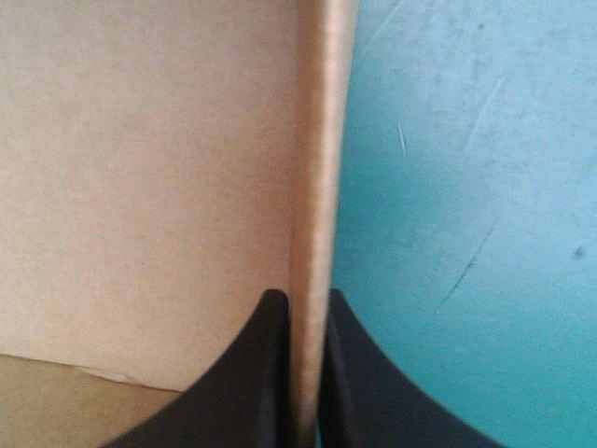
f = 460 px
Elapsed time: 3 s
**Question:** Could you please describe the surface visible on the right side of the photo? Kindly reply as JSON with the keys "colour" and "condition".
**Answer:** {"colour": "teal", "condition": "scratched and marked"}

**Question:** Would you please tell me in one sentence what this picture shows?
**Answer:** It is a close-up of a brown cardboard-like object with a rounded edge beside a scratched teal surface, with dark gripper fingers at the bottom.

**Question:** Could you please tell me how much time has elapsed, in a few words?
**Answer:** 3 seconds

**Question:** Camera-wise, the surface at (384, 406) or the surface at (98, 329), which is closer?
**Answer:** The surface at (384, 406) is in front.

**Question:** distance from camera to the box at (141, 169), in millimeters?
**Answer:** Estimated at 172mm.

**Question:** Measure the surface at (175, 269) to the box at (141, 169), straight line. [millimeters]
**Answer:** Around 41mm.

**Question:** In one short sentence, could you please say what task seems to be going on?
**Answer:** The gripper seems to be handling or approaching a brown cardboard-like object.

**Question:** I need the actual distance from the surface at (562, 294) to the surface at (209, 261), not the on-screen one. [millimeters]
**Answer:** Somewhere around 133mm.

